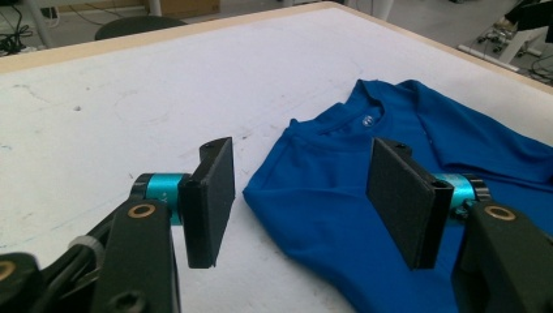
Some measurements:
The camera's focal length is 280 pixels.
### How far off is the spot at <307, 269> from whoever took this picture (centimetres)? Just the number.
17.2

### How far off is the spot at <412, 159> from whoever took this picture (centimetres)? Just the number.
8.9

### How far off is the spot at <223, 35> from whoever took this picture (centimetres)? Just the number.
40.5

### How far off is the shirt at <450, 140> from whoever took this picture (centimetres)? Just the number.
28.4

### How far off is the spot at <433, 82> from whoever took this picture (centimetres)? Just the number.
38.6

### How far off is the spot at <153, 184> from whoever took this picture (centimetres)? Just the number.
8.2

